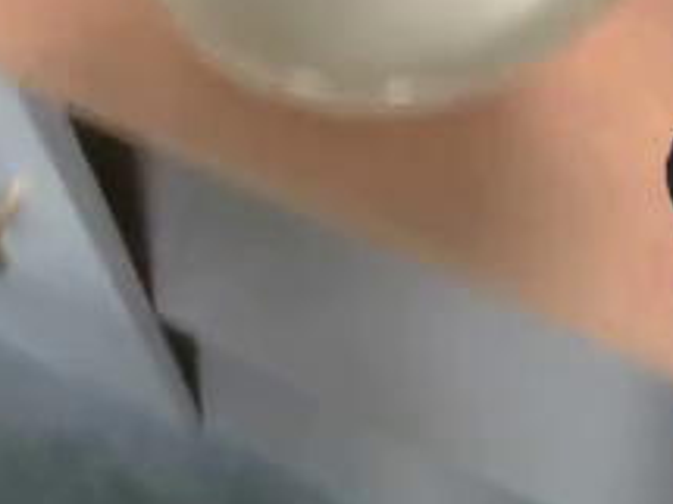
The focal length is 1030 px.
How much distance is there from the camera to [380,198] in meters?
0.265

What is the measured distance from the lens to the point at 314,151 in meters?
0.271

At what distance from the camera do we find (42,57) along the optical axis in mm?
282

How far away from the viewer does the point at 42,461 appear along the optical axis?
3.243 feet

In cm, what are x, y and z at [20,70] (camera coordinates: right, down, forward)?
(-9.0, -5.2, 28.1)

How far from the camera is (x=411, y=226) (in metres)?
0.262

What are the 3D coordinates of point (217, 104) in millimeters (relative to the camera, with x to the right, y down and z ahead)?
(-32, -40, 276)

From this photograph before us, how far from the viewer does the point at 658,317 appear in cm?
25.6

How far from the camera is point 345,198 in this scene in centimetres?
26.5

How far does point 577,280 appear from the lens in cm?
25.9

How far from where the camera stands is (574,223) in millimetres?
265

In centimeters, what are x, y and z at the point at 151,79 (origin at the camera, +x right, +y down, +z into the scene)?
(-5.1, -4.8, 27.8)
